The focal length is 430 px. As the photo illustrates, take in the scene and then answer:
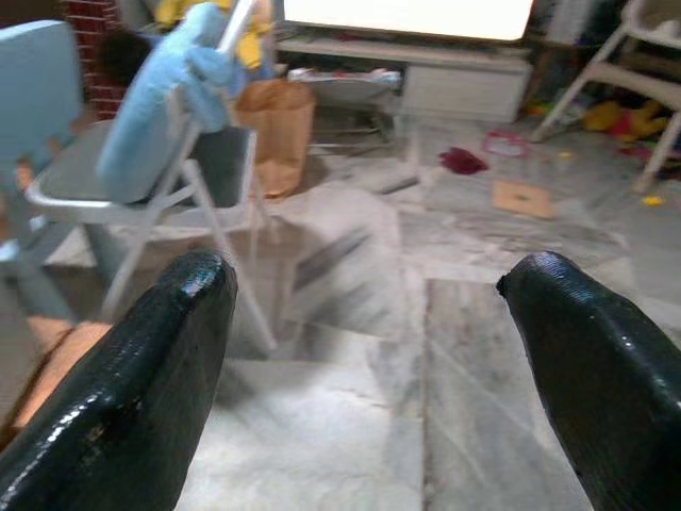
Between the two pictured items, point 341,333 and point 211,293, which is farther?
point 341,333

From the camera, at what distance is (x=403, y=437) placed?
89.5cm

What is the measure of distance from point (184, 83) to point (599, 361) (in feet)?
2.136

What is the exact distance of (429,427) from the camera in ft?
2.999

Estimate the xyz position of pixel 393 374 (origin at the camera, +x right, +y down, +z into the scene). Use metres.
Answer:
(0.122, 0.288, 1.009)

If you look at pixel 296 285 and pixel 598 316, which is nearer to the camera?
pixel 598 316

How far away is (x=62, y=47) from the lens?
34.27 inches

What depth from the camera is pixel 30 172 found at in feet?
2.774

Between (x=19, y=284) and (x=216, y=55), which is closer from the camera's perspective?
(x=216, y=55)

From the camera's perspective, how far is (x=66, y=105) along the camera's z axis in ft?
2.966

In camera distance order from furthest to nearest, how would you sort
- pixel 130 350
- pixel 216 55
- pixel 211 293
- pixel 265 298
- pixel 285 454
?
pixel 265 298 > pixel 285 454 > pixel 216 55 > pixel 211 293 > pixel 130 350

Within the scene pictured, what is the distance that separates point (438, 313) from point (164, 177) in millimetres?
773

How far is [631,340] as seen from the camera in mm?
66

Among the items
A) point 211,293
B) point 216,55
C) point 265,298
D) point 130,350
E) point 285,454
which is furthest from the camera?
point 265,298

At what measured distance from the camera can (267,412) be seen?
91.8 centimetres

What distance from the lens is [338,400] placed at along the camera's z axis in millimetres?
949

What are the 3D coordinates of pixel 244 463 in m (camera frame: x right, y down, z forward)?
(-0.188, 0.413, 0.837)

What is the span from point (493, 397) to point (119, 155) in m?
0.890

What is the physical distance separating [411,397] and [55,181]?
0.850m

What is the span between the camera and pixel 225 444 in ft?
2.832

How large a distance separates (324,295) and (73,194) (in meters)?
0.641

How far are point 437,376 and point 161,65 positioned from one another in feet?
2.750

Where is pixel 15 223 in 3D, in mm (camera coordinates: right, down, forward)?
(-626, -54, 829)
